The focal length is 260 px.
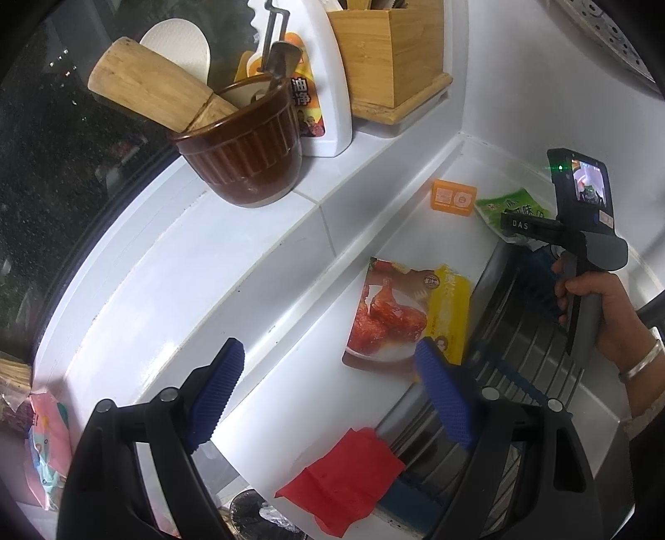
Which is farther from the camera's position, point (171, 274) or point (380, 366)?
point (380, 366)

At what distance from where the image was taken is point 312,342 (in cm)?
27.2

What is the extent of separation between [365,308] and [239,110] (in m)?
0.225

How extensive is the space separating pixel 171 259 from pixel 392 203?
254 millimetres

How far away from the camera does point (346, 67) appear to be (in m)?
0.172

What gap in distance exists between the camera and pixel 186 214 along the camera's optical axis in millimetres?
231

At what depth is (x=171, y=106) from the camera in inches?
4.51

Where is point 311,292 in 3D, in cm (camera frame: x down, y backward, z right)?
(1.5, -26.2, -1.7)

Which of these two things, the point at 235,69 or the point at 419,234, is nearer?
the point at 235,69

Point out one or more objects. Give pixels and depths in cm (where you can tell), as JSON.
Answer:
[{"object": "brown ribbed pot", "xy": [245, 162], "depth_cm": 15.6}, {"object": "white ledge", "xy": [166, 249], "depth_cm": 21.3}, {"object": "wooden box", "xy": [387, 54]}, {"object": "crumpled red wrapper", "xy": [345, 474], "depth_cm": 17.8}, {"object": "white bottle", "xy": [320, 104], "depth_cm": 17.7}]

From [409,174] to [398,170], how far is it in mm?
34

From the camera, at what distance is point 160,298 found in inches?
7.42

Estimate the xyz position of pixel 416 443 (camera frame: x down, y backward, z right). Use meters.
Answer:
(0.177, -0.220, 0.094)

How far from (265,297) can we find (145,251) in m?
0.146

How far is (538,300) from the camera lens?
295 millimetres

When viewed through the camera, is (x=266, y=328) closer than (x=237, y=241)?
No

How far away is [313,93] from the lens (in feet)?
0.553

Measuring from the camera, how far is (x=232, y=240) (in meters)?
0.202
